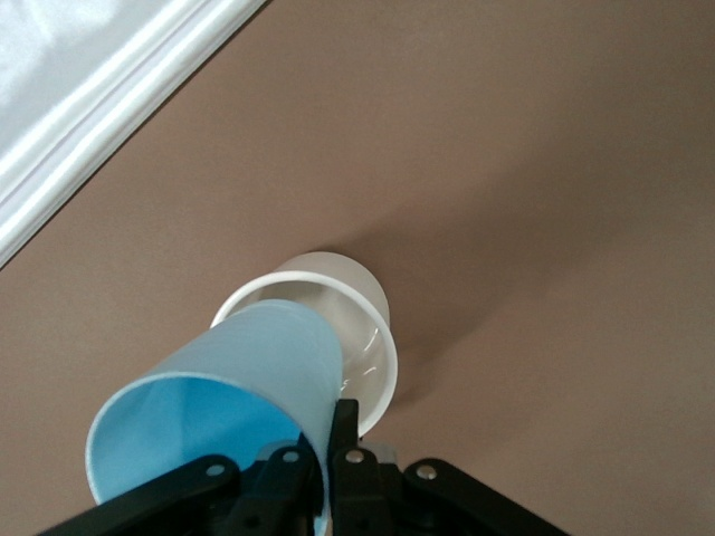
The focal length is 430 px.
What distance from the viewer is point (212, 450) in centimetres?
17.0

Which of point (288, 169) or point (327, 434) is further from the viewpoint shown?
point (288, 169)

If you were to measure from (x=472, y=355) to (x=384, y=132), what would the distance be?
0.510 ft

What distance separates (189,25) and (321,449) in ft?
0.815

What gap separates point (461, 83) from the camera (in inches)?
10.01

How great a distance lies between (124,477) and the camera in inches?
5.40

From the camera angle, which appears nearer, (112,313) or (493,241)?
(493,241)

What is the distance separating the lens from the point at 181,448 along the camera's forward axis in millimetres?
160

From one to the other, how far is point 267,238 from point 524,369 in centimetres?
19.1

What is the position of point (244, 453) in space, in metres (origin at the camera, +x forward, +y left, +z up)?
(0.176, 0.048, -0.074)

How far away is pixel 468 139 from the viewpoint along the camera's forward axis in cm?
26.1

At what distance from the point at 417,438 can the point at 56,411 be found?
26.8cm

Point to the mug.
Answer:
(364, 323)

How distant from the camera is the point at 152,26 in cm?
25.2

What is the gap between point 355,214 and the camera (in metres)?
0.275

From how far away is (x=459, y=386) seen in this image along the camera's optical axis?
0.295 m

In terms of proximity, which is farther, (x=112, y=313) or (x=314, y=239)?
(x=112, y=313)

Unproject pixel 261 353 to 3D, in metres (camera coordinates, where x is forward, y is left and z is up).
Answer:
(0.133, 0.031, -0.025)

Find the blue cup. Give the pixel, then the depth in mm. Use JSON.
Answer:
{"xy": [240, 380], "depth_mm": 116}
